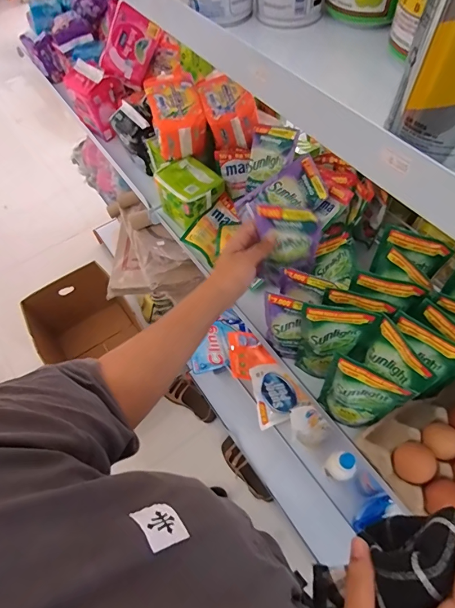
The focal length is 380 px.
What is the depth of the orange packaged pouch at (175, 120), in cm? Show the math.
Edge pixels: (165, 75), (187, 157)
Actual size ≈ 14.8 cm
Apparent size = √((187 - 165)² + (157 - 75)²) = 85 px
Distance = focal length · actual size / apparent size = 380 · 14.8 / 85 = 66.2 cm
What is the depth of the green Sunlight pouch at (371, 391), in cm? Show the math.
Edge pixels: (334, 360), (408, 400)
Actual size ≈ 10.1 cm
Apparent size = √((408 - 334)² + (400 - 360)²) = 84 px
Distance = focal length · actual size / apparent size = 380 · 10.1 / 84 = 45.7 cm
